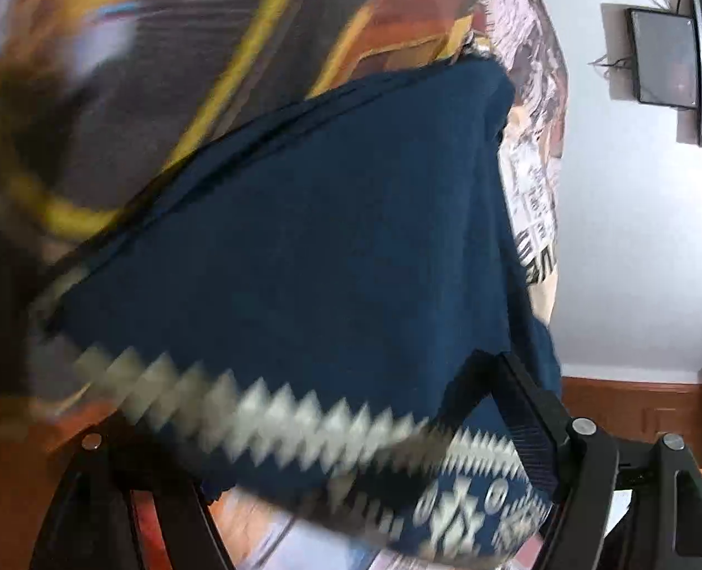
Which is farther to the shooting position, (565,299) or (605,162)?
(565,299)

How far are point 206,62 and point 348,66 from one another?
0.134 feet

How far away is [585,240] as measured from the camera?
4.654ft

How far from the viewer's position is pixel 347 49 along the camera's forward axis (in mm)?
70

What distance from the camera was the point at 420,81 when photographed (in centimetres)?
9.4

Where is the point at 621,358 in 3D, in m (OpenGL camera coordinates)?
(1.860, -0.544, -1.782)

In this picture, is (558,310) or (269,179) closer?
(269,179)

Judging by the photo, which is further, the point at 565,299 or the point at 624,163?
the point at 565,299

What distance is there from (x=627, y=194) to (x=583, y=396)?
145.6 cm

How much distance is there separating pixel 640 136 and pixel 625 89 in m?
0.221

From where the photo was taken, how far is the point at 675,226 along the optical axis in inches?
41.90

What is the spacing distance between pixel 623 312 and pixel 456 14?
2.169 meters

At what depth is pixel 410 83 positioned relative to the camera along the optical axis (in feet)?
0.304

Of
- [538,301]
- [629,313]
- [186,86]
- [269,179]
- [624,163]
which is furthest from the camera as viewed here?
[629,313]

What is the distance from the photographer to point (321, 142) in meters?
0.080

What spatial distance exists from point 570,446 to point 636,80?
4.821ft

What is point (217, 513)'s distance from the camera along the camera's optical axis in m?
0.087

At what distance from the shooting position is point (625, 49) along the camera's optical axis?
73.3cm

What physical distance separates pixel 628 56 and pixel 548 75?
895 millimetres

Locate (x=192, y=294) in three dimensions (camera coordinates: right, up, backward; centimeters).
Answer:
(-3.3, -0.2, -6.6)

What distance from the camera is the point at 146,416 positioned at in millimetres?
59

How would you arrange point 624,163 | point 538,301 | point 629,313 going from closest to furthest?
point 538,301, point 624,163, point 629,313

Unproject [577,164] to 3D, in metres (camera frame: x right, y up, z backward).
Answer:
(0.990, 0.530, -1.196)
